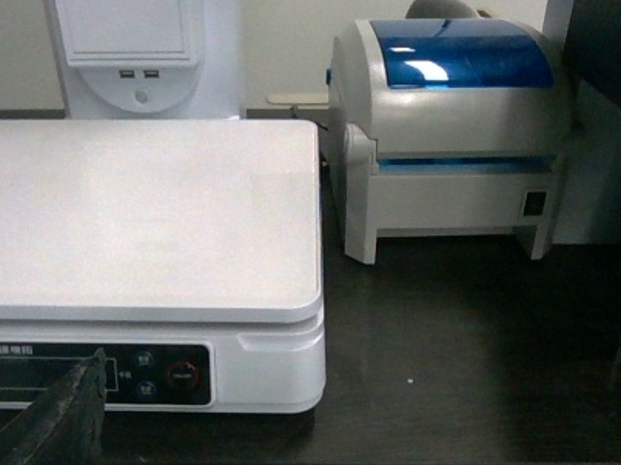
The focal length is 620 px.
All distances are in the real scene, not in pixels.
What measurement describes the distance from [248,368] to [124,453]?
88 millimetres

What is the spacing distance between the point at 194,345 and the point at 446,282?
24.3cm

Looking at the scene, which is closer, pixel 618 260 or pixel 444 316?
pixel 444 316

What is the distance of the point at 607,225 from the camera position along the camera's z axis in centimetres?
53.5

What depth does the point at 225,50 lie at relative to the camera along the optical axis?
61.5 cm

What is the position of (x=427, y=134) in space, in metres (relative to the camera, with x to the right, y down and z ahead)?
(0.088, -0.074, 0.468)

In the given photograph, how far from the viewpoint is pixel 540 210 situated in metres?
0.51

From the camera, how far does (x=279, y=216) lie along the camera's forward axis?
1.367ft

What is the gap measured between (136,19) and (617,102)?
40.6cm

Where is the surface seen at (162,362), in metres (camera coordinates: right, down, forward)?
(-0.081, 0.071, 0.334)

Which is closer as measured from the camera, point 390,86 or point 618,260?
point 390,86

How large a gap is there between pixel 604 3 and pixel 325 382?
310 mm

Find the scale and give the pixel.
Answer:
(67, 196)

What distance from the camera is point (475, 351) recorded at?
43.3 centimetres

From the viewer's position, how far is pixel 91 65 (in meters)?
0.58

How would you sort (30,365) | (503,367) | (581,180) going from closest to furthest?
(30,365) < (503,367) < (581,180)

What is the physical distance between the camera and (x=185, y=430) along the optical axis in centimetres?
36.4

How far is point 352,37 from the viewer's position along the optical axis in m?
0.53
